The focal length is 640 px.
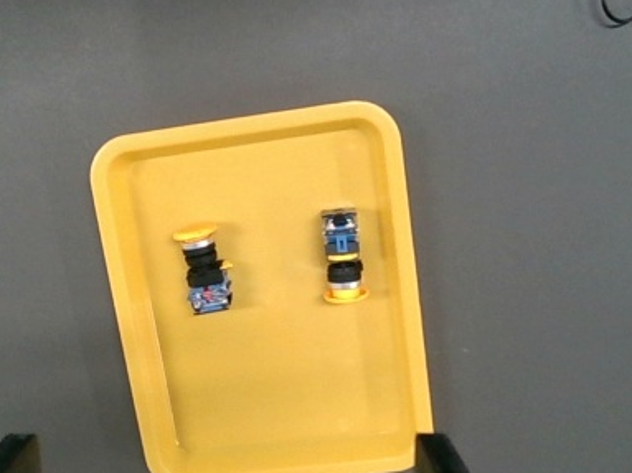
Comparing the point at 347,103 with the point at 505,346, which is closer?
the point at 347,103

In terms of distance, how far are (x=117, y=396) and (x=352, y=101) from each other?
13.97 inches

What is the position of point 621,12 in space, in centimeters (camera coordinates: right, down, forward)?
(24.8, -18.3, 54.1)

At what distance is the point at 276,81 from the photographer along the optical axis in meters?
0.549

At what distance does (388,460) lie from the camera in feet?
1.937

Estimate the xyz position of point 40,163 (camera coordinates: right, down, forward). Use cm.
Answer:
(-25.2, -6.6, 56.2)

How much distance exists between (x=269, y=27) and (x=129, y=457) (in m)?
0.430

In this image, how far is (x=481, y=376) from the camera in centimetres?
60.0

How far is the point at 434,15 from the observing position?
0.540 meters

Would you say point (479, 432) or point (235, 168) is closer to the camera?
point (235, 168)

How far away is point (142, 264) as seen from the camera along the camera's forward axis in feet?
1.882

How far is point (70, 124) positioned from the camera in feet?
1.820

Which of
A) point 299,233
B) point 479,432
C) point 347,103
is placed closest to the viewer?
point 347,103

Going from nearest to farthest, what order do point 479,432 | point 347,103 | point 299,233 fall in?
point 347,103, point 299,233, point 479,432

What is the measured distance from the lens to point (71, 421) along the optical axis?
2.000 ft

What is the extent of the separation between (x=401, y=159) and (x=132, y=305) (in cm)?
26.6

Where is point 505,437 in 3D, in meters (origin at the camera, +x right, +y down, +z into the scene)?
(0.175, 0.188, 0.612)

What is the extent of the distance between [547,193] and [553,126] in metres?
0.058

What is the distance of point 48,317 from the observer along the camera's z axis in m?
0.589

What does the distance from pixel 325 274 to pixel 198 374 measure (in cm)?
15.4

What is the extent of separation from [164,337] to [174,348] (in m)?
0.014

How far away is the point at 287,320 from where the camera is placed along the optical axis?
58.7 cm
